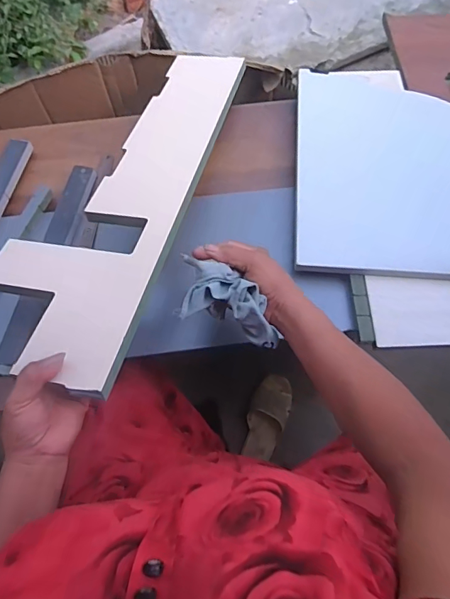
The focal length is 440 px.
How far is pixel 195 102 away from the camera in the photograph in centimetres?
65.6

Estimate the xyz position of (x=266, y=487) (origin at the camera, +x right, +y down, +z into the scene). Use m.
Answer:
(0.028, 0.125, 0.292)

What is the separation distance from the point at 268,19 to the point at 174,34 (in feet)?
1.080

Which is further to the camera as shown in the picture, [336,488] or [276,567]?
[336,488]

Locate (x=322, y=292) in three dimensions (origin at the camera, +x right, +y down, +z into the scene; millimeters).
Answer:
(136, -10, 611)

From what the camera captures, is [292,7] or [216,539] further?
[292,7]

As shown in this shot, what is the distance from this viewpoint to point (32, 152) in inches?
27.58

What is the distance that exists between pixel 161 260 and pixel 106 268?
0.067 m

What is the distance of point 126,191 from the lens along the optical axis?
1.805 ft

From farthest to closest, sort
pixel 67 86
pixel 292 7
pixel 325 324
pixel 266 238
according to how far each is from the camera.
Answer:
pixel 292 7 > pixel 67 86 > pixel 266 238 > pixel 325 324

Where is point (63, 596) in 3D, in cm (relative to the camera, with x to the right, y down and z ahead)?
(-9.1, 16.8, 24.8)

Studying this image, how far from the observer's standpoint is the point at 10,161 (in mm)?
676

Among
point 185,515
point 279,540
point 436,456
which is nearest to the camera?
point 279,540

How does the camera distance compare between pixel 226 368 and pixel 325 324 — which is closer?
pixel 325 324

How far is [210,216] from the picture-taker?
69.5cm

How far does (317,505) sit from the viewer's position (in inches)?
10.90

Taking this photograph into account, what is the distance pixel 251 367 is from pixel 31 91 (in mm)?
722

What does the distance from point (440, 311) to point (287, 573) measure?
439mm

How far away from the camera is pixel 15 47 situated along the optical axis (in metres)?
1.414

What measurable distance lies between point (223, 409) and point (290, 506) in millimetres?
756

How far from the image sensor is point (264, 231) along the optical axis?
66.9 centimetres

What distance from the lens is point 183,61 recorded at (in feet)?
2.444

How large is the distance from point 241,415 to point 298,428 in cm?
13.9
